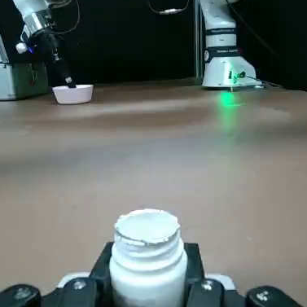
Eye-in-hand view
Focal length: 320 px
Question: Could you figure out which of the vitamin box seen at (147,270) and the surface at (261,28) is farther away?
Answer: It's the surface at (261,28).

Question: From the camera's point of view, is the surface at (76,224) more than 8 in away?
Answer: Yes.

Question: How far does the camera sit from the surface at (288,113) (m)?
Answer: Roughly 0.632 m from the viewpoint.

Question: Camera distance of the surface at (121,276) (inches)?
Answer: The camera is 4.9 in from the surface at (121,276).

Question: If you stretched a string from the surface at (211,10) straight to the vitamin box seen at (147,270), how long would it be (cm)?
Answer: Roughly 112.8 cm.

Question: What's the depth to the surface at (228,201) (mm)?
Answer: About 269 mm.

